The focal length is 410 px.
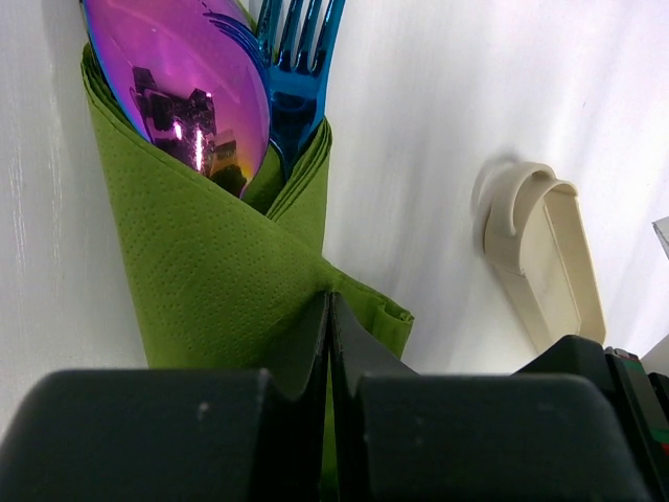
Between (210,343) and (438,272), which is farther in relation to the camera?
(438,272)

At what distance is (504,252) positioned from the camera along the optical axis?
0.623 ft

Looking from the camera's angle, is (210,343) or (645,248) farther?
(645,248)

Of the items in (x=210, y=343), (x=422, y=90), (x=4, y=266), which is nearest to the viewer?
(x=4, y=266)

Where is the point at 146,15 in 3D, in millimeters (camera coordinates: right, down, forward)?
(-39, -49, 84)

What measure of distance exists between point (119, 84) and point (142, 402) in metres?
0.075

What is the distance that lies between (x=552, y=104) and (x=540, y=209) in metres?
0.052

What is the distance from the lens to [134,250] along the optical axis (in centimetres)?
9.7

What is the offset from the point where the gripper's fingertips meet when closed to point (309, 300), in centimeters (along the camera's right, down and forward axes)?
(-0.5, -0.2, -1.1)

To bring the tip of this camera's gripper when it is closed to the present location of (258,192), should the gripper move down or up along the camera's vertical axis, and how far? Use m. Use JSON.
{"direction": "up", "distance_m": 0.034}

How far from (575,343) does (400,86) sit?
0.099m

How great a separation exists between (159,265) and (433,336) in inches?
5.58

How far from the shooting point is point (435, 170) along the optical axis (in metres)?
0.162

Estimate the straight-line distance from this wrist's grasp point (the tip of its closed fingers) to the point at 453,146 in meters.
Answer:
0.080

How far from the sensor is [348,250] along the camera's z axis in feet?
0.493

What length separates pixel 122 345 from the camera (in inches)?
4.48

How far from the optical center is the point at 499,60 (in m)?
0.162

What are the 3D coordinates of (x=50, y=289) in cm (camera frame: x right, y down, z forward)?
(-6.9, 0.9, 9.9)

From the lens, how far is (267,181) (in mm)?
111

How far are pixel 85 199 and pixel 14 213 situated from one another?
1.4cm

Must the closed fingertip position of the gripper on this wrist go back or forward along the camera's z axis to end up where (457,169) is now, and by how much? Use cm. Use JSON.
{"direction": "forward", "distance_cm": 2.0}

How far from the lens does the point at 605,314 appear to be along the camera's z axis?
339 millimetres

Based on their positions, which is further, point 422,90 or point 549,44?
point 549,44

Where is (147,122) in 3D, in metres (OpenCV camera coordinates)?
(-0.041, -0.028, 0.088)

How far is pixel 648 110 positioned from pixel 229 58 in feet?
0.906

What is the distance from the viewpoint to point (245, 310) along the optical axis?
0.376 feet

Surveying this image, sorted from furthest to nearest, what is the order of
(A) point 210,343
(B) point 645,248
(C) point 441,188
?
(B) point 645,248, (C) point 441,188, (A) point 210,343
